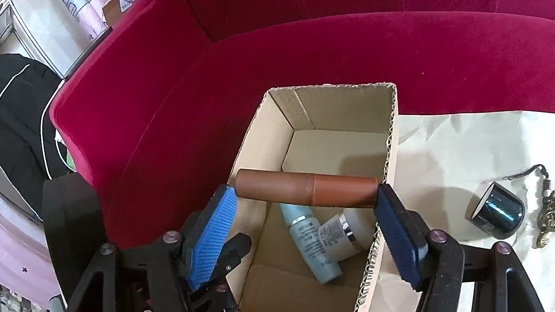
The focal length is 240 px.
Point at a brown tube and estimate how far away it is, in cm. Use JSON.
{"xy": [306, 189], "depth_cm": 11.2}
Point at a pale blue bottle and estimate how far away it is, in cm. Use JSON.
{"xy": [310, 239], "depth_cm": 17.1}
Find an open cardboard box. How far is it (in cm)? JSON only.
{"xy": [267, 134], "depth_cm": 21.9}
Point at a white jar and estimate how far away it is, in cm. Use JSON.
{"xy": [344, 235], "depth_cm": 15.5}
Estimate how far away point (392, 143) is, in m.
0.151
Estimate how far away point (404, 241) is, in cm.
7.4
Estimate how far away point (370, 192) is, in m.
0.108
